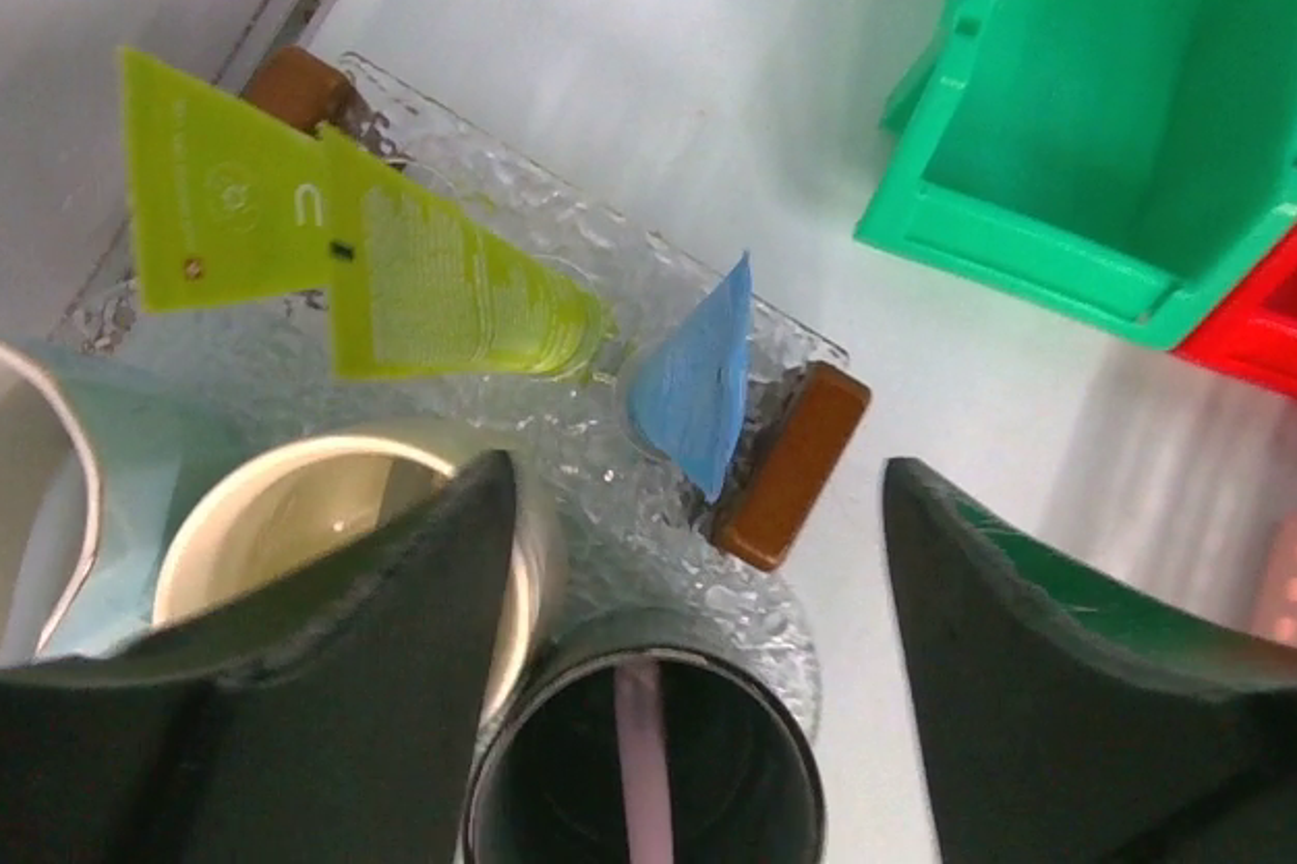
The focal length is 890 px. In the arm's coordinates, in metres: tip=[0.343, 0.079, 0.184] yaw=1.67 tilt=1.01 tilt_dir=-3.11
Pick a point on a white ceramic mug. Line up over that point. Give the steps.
White ceramic mug: at (311, 496)
Going straight down, the gripper lands at: (668, 484)
Offset right in the picture ~ -0.112 m
Offset up in the picture ~ -0.004 m
Picture right, in the arm's axes = (cos(yaw), sin(yaw)) = (cos(1.67), sin(1.67)) = (-0.099, 0.995)
Picture up, in the arm's axes = (-sin(yaw), cos(yaw)) = (-0.995, -0.099)
Move = offset right * picture right + offset up * picture up = -0.112 * (-0.099, 0.995) + (-0.004) * (-0.995, -0.099) = (0.015, -0.111) m
Goal = tip + move = (0.343, 0.079) + (0.015, -0.111) = (0.358, -0.032) m
Length of the move = sqrt(0.015**2 + (-0.111)**2) = 0.112 m
Lined up before moving (within 0.02 m)? 0.112 >= 0.02, so no
